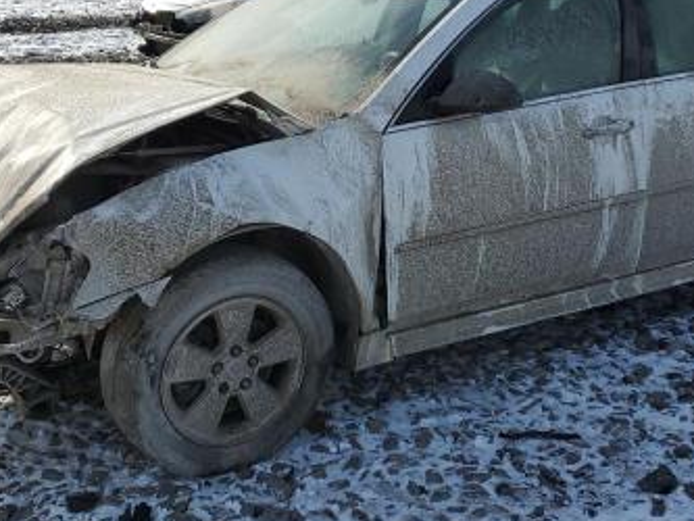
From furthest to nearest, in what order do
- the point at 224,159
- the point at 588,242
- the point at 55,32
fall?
the point at 55,32 > the point at 588,242 > the point at 224,159

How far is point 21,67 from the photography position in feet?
14.1

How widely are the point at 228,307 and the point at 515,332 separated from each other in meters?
1.74

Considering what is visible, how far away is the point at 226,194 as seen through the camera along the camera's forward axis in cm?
320

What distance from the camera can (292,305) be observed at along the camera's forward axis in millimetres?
3404

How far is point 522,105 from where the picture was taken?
3704 mm

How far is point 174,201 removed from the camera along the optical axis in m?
3.14

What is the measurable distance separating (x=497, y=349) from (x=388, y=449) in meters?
0.97

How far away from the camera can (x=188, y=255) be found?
3.16 metres

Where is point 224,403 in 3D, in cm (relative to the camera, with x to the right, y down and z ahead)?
(-41, 48, 343)

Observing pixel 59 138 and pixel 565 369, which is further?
pixel 565 369

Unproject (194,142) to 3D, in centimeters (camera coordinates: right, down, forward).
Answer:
(-53, -41, 351)

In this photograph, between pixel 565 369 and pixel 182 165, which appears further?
pixel 565 369

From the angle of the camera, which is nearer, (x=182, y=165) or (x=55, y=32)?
(x=182, y=165)

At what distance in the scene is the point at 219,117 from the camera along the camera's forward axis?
349 cm

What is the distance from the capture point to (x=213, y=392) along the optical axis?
3.40 m

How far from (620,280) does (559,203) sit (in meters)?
0.54

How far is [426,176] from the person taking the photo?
3.53 m

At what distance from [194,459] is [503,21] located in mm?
1951

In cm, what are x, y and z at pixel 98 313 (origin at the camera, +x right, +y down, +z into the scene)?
(-75, 16, 308)

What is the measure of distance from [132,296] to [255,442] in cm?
72

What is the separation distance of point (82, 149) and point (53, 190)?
167 millimetres

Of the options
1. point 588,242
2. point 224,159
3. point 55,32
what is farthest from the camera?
point 55,32
